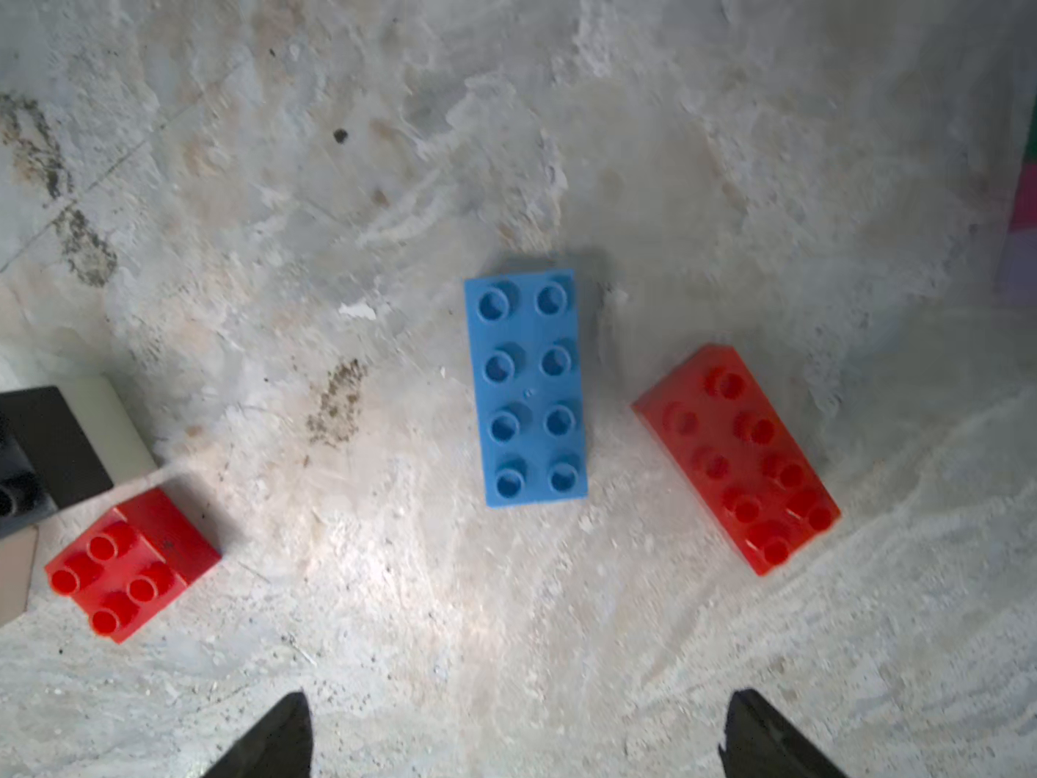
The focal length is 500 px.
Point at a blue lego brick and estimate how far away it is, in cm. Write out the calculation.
Pixel: (524, 353)
Edge pixels: (475, 394), (580, 383)
Apparent size = √((580 - 475)² + (394 - 383)²) = 106 px
Real size ≈ 3.1 cm
Depth = focal length × real size / apparent size = 500 × 3.1 / 106 = 14.6 cm
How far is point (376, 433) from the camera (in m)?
0.17
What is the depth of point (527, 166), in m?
0.15
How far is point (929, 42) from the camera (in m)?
0.15
